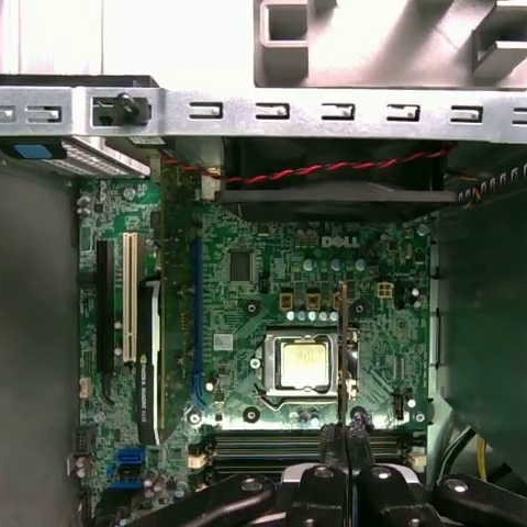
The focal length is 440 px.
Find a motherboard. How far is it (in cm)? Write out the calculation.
Location: (219, 317)
Endpoints: (80, 345), (428, 345)
Apparent size = 428 − 80 = 348 px
True size ≈ 24.3 cm
Depth = focal length × true size / apparent size = 440 × 24.3 / 348 = 30.7 cm
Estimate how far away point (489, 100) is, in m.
0.147
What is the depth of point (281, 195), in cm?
15.9
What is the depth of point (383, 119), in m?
0.146
